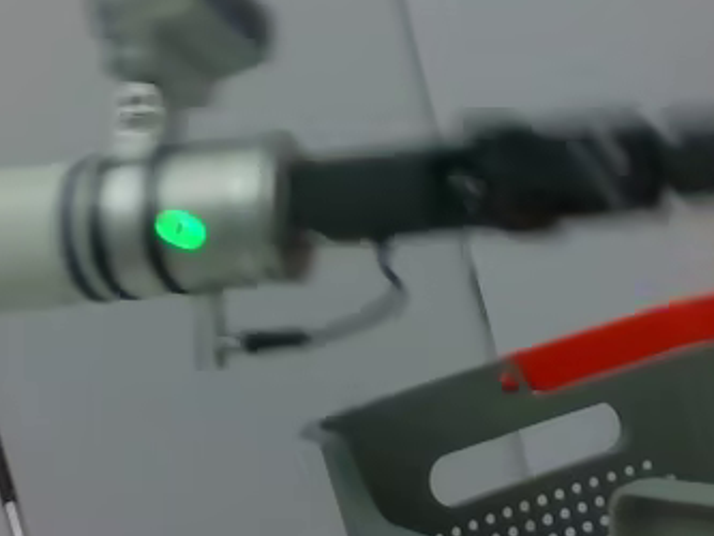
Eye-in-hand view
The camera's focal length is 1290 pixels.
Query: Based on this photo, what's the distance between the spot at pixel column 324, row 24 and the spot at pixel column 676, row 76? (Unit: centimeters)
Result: 30.1
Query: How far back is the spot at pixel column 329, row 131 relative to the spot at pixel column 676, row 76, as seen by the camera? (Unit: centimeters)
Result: 21.4
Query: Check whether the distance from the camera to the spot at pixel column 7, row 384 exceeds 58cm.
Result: Yes
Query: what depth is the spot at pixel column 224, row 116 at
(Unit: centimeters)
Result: 91.3
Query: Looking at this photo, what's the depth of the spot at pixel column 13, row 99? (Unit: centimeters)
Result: 86.2
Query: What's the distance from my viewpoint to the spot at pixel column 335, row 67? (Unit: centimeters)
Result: 94.3
